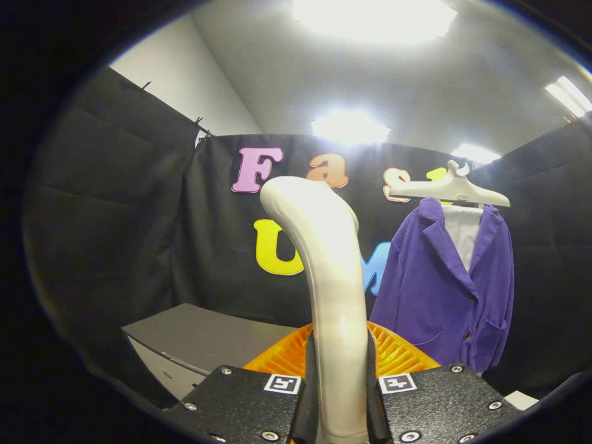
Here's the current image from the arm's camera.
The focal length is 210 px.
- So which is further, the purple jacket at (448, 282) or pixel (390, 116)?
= pixel (390, 116)
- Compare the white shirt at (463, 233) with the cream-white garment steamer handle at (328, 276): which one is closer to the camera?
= cream-white garment steamer handle
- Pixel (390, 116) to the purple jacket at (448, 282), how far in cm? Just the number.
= 280.7
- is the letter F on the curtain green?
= No, the F on the curtain is pink.
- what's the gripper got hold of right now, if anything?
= It's holding a curved, cream-white handle-like object.
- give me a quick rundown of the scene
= A wrist-camera view shows a gripper with a curved white object in front of black curtains decorated with colorful letters. A purple jacket hangs on a white hanger to the right, and there's a grey-topped surface on the left. Bright ceiling lights are on overhead.
